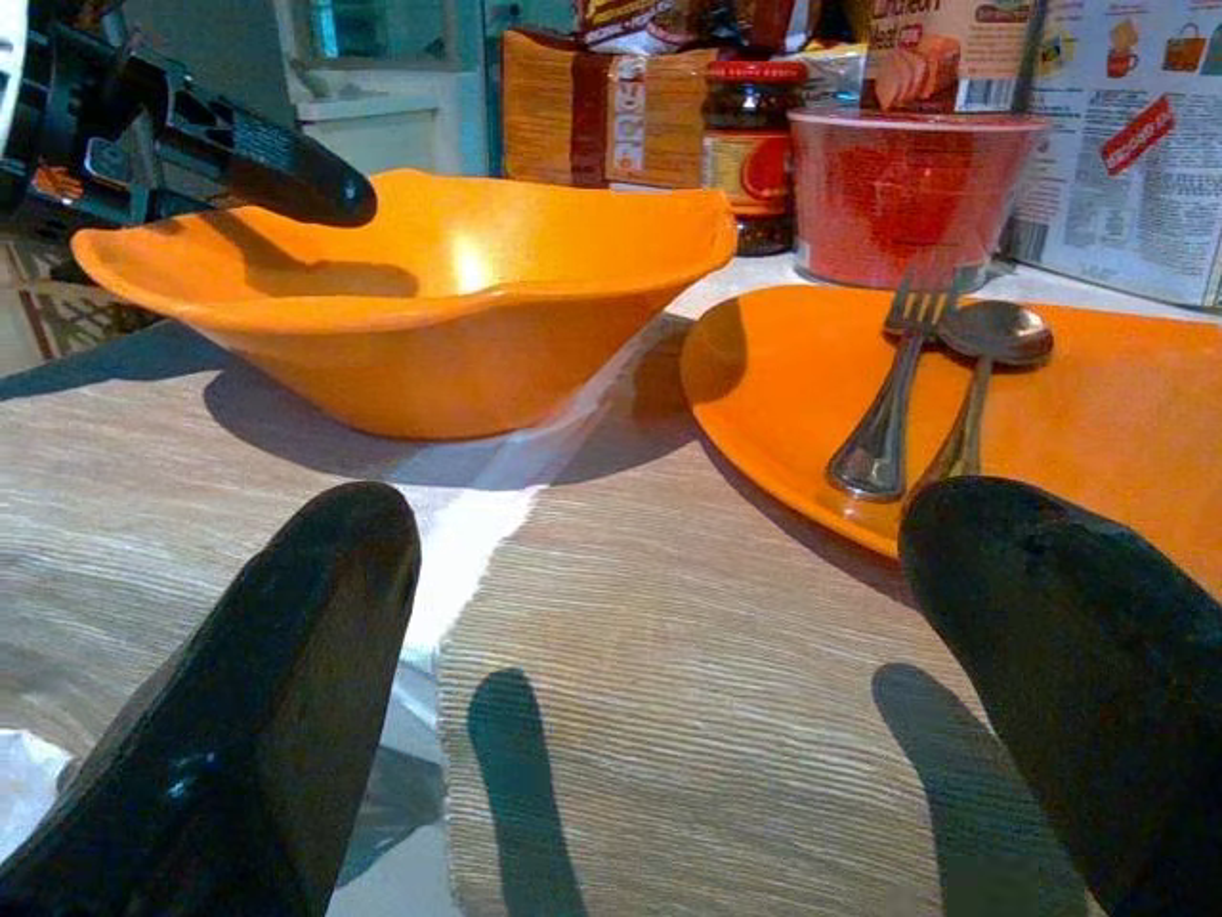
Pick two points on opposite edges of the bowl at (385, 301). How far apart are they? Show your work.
Actual size ≈ 13.2 cm
Edges: (99, 282), (647, 320)
Apparent size = √((647 - 99)² + (320 - 282)²) = 549 px
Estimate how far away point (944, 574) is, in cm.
9.2
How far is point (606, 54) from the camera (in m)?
0.49
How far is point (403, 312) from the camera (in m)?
0.16
